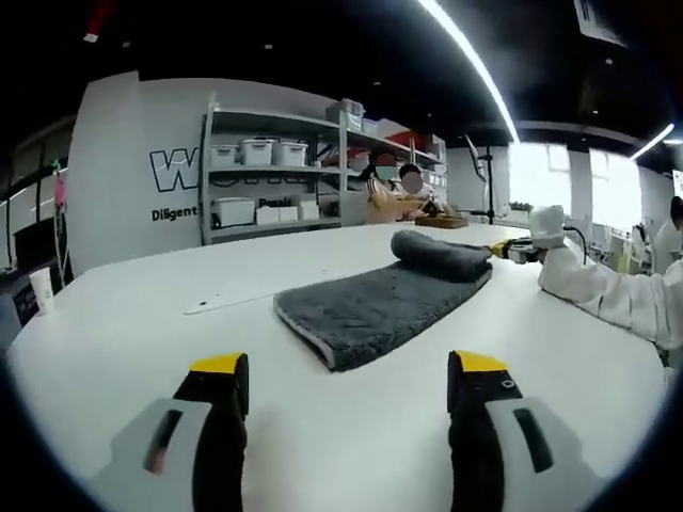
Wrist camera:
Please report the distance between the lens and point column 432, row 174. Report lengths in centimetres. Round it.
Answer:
Point column 432, row 174 sits about 399 cm away.
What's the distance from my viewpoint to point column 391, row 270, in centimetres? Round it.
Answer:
Maybe 41 cm.
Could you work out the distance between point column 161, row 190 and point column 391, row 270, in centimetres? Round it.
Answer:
About 249 cm.
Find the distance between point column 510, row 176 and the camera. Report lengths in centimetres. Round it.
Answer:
Its depth is about 445 cm.
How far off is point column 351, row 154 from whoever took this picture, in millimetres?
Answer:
3288 mm from the camera.
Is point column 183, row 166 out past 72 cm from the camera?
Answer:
yep
